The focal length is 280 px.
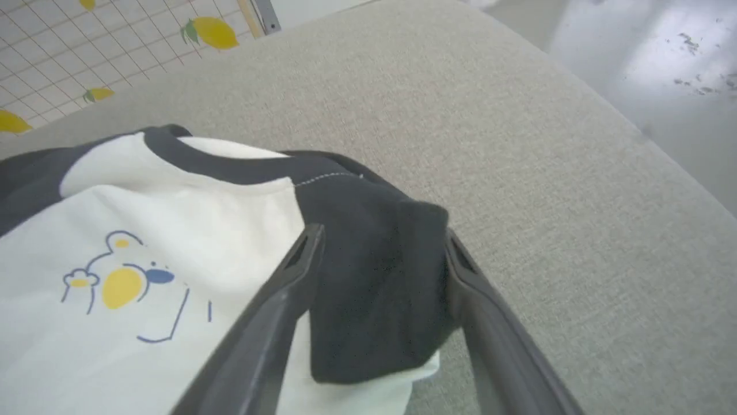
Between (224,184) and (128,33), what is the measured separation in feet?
2.60

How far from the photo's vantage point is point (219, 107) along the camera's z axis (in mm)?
241

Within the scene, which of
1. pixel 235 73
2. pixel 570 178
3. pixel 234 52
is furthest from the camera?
pixel 234 52

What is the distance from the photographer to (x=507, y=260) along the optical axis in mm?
145

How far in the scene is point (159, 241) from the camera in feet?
0.48

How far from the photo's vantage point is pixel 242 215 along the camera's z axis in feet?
0.49

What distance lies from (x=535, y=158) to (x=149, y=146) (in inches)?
9.18

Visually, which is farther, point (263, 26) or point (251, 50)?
point (263, 26)

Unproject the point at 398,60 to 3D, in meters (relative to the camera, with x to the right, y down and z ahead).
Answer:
(0.028, -0.129, 0.253)

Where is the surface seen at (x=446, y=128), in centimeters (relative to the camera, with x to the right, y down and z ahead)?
(5.6, -5.4, 20.2)

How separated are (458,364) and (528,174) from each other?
4.63 inches

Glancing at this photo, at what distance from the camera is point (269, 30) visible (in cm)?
87.5

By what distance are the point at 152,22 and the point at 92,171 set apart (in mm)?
720

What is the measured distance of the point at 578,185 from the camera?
16.5 cm

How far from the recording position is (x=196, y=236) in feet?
0.49

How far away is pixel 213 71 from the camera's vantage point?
28.2 cm

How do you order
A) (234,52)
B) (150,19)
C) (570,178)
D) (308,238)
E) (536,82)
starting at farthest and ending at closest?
1. (150,19)
2. (234,52)
3. (536,82)
4. (570,178)
5. (308,238)

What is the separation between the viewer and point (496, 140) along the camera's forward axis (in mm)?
192

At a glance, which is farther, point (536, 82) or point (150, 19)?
point (150, 19)

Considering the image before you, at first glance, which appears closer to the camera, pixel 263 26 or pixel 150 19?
pixel 150 19

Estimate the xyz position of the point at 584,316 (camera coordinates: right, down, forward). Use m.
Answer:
(0.098, 0.050, 0.126)

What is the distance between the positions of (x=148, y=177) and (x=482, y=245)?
189 millimetres

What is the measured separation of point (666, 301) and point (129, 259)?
0.27m
